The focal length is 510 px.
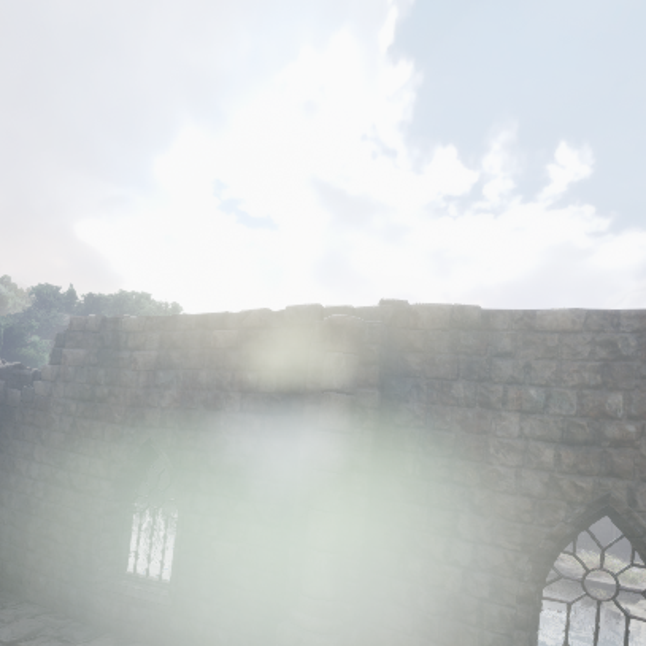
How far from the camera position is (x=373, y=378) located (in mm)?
8474

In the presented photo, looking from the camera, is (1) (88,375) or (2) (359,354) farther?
(1) (88,375)

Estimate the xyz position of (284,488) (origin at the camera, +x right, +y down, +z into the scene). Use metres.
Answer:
(-0.72, 3.10, 9.04)

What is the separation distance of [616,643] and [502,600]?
2522cm

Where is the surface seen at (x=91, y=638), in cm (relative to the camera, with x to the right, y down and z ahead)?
(-480, 655, 939)

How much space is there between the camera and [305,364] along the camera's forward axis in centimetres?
939

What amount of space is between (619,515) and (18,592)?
12.6 meters

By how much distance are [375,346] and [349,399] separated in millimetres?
971

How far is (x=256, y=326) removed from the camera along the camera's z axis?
9915mm

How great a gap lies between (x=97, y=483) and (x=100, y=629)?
3.13 metres

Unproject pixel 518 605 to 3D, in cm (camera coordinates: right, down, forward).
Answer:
(287, 420, 716)

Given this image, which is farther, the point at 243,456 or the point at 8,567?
the point at 8,567

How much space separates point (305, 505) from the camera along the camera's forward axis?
8.46m

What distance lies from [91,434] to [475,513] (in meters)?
8.38

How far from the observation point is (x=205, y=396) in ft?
33.0

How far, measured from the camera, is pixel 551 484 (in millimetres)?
7479

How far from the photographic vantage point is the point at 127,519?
10585 millimetres

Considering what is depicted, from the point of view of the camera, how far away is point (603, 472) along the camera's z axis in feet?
23.9

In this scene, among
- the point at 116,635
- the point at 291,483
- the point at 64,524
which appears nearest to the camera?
the point at 291,483

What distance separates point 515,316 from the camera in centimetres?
824

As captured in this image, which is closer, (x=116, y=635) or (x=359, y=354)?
(x=359, y=354)

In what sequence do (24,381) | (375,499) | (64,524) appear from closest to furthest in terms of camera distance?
(375,499) → (64,524) → (24,381)

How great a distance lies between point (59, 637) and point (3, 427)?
5.56 m
